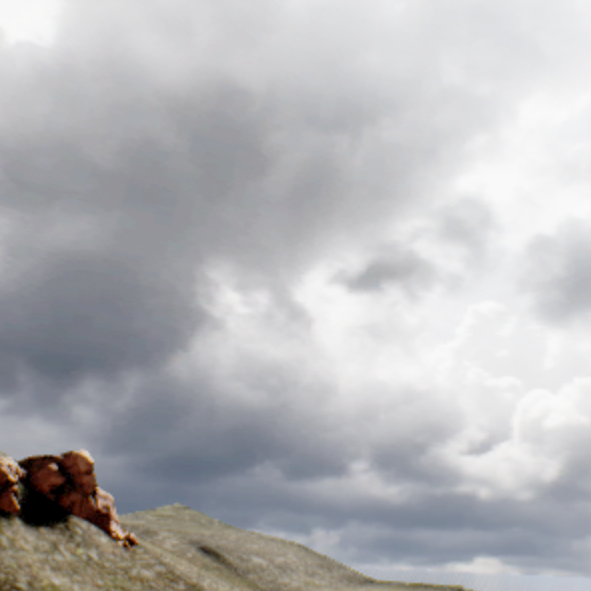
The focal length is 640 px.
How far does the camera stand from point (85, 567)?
6498 centimetres

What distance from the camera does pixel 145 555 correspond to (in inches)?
2864

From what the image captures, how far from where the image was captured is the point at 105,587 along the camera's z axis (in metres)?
62.4

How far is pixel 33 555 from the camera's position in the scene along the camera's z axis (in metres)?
62.9

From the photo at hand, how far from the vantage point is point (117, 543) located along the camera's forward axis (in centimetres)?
7183

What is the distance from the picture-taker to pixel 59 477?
243 ft

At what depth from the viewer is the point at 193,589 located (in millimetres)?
67746

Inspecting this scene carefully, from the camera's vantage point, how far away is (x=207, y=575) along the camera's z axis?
255 ft

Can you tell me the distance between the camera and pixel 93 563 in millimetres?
66404
